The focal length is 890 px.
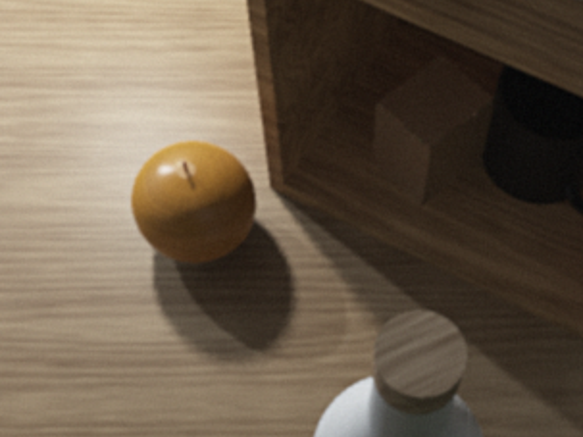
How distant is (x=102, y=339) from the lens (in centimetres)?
61.8

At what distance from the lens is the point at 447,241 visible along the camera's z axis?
63.0cm

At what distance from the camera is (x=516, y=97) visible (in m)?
0.66

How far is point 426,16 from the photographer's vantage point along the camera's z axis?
441mm

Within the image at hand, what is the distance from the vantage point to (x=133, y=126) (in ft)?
2.33

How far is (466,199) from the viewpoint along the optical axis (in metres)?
0.65

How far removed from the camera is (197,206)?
0.59 m

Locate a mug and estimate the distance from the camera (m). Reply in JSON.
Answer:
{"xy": [541, 158], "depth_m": 0.596}
